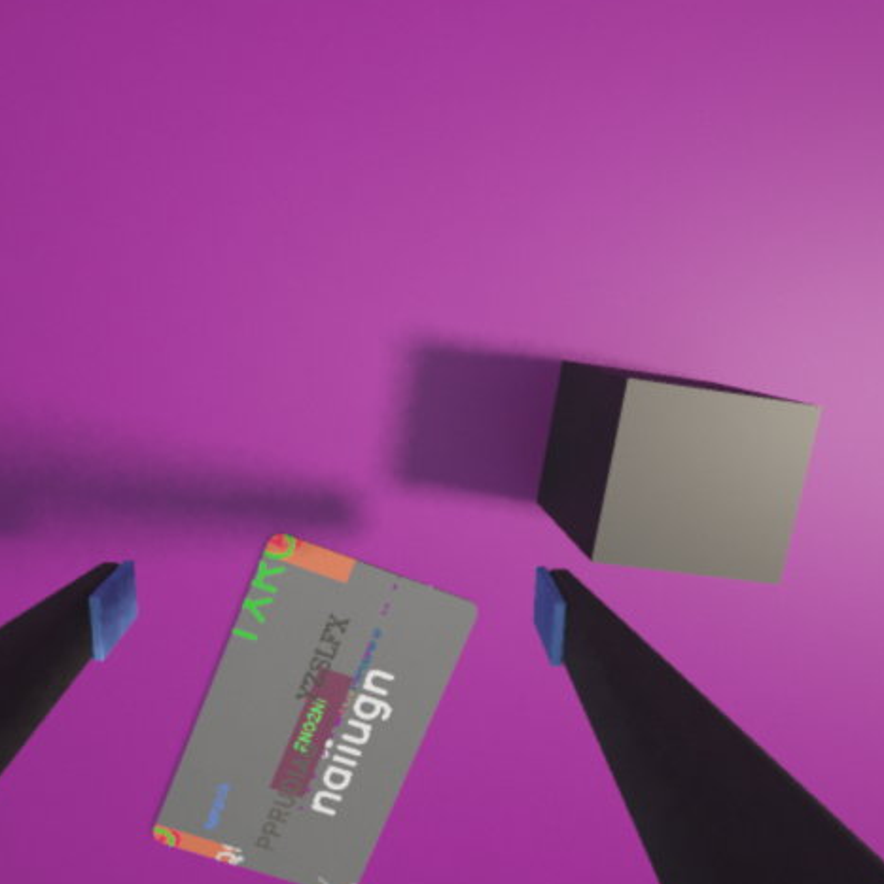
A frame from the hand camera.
(1) Side offset from my fingertips to the surface at (x=604, y=852)?
1: right: 3 inches
2: left: 3 inches
Solution: 1
(2) Side offset from my fingertips to the surface at (x=833, y=631)?
1: left: 5 inches
2: right: 5 inches
Solution: 2
(3) pointing at the card: required horizontal and vertical move
1: left: 0 inches; down: 2 inches
2: left: 0 inches; up: 2 inches
Solution: 1
(4) What's the depth of the card in this frame?
1: 43 inches
2: 12 inches
3: 23 inches
4: 6 inches
Solution: 4
(5) What's the distance to the block from the camera position?
1: 17 inches
2: 9 inches
3: 5 inches
Solution: 3
